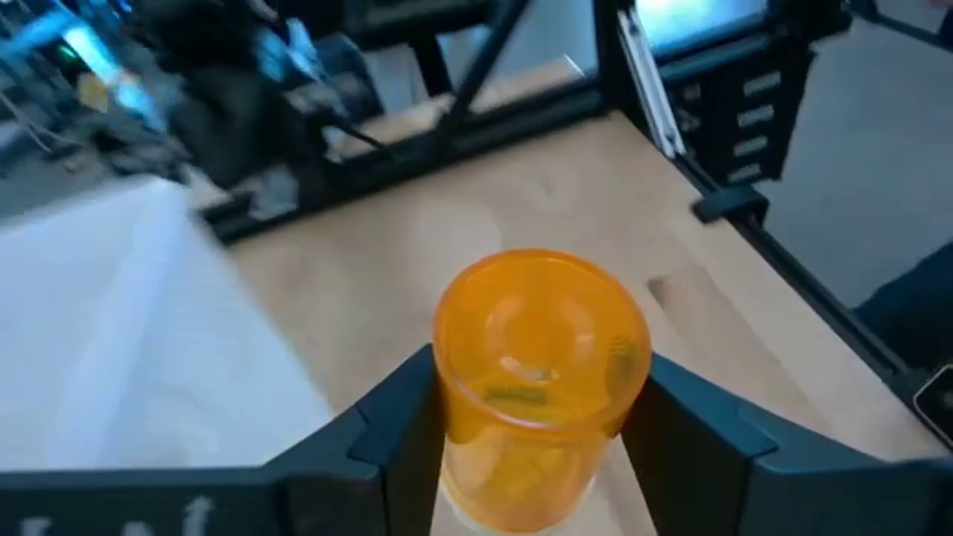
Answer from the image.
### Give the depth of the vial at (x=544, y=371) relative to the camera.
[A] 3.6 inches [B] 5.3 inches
[A] 3.6 inches

